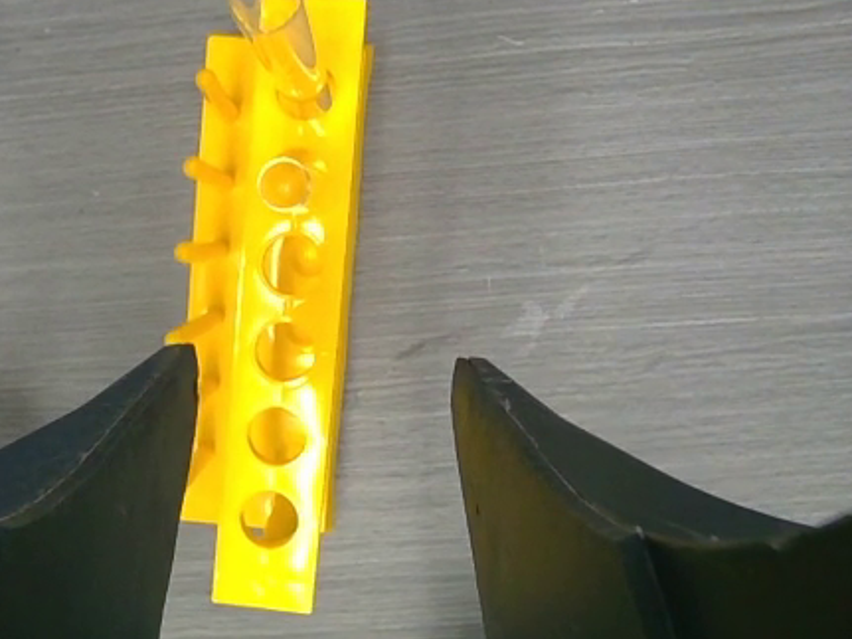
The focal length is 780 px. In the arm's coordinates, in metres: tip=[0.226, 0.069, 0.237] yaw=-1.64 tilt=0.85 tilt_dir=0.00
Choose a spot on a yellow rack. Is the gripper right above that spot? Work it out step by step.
Yellow rack: pixel (283, 339)
Going straight down, the gripper lands at: (363, 302)
Gap right in the image ≈ -0.026 m
Gap up in the image ≈ -0.009 m
Image right, in the arm's axes = (cos(yaw), sin(yaw)) = (cos(-1.64), sin(-1.64)) = (-0.069, -0.998)
Image up, in the arm's axes = (-sin(yaw), cos(yaw)) = (0.998, -0.069)
Move = gap right × image right + gap up × image up = -0.026 × (-0.069, -0.998) + (-0.009) × (0.998, -0.069) = (-0.007, 0.027) m
Goal = tip + move = (0.226, 0.069) + (-0.007, 0.027) = (0.219, 0.096) m
Length of the move = √((-0.007)² + 0.027²) = 0.028 m
Lined up (within 0.02 m)? 0.028 ≥ 0.02, so no
